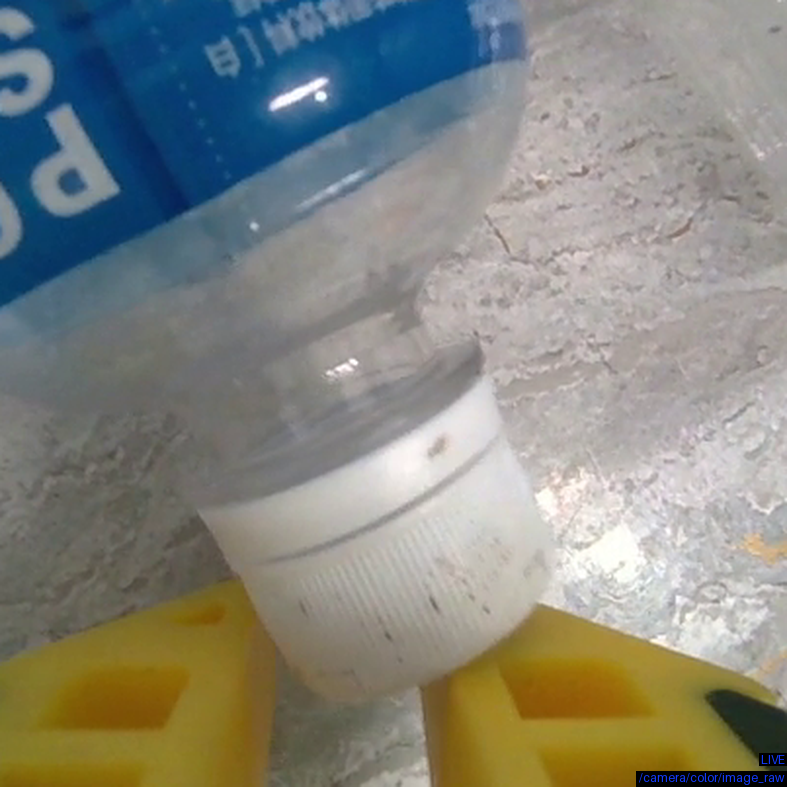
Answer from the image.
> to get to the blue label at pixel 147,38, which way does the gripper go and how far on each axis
left 13 mm, up 67 mm, back 16 mm
